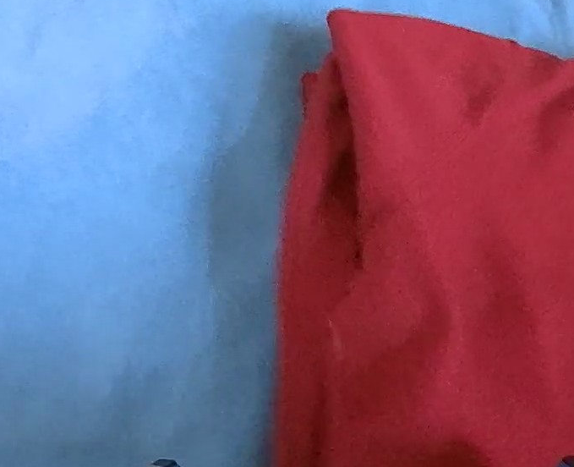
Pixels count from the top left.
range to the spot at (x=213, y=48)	23 centimeters
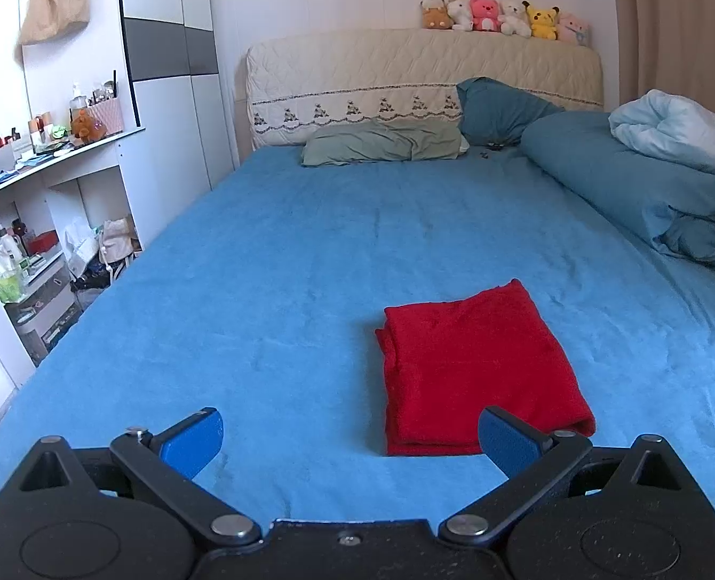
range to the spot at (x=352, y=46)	152 centimeters
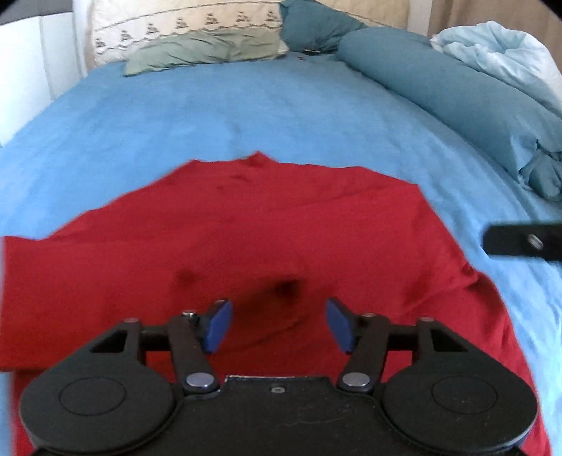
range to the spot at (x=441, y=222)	24 centimeters
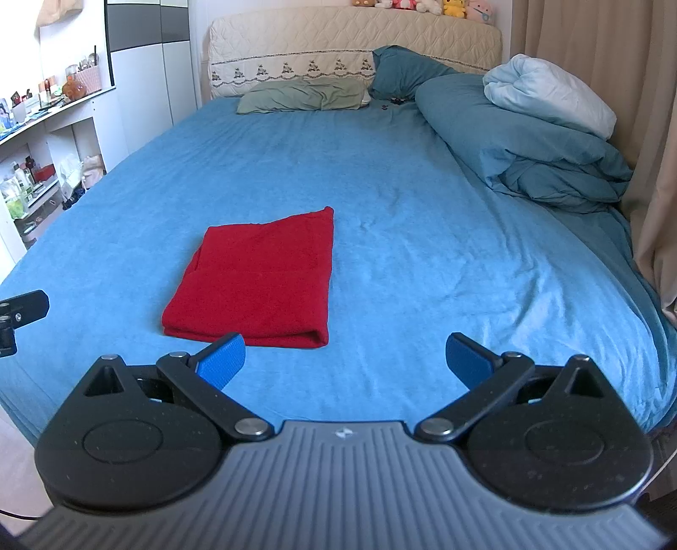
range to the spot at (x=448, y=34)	139 centimeters
